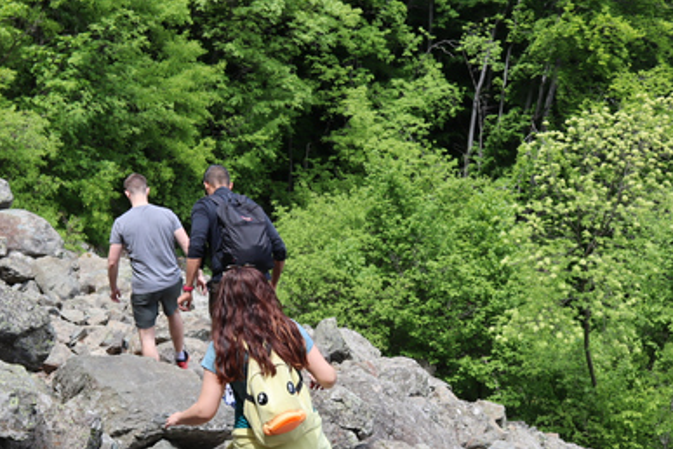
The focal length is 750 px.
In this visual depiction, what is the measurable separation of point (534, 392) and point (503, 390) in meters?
0.81

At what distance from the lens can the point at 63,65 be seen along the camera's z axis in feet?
60.6

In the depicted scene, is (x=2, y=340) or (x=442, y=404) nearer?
(x=2, y=340)

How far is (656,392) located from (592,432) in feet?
5.79

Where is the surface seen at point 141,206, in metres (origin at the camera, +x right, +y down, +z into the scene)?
(-1.99, -0.19, 7.51)

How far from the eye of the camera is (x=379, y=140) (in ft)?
82.0

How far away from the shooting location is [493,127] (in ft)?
110

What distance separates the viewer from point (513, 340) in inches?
730

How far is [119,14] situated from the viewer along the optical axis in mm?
18647

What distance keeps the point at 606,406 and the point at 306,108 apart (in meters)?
14.6

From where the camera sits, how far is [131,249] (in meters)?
7.32

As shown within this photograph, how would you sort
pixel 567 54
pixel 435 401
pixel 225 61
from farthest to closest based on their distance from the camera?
pixel 567 54 > pixel 225 61 > pixel 435 401

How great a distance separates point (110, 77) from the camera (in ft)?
61.8

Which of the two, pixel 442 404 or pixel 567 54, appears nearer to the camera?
pixel 442 404

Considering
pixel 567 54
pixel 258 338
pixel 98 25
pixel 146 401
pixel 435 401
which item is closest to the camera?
pixel 258 338

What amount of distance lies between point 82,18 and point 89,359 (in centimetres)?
1505

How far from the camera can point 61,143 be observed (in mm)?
16484

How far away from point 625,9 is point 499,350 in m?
17.4

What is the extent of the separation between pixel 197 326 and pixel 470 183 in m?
13.2

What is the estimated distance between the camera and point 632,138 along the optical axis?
17.8m

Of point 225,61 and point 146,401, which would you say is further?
point 225,61

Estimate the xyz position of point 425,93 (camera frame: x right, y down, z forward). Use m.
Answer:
(3.21, -4.93, 30.07)

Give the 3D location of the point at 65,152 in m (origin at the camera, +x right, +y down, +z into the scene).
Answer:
(-6.66, -1.79, 17.91)
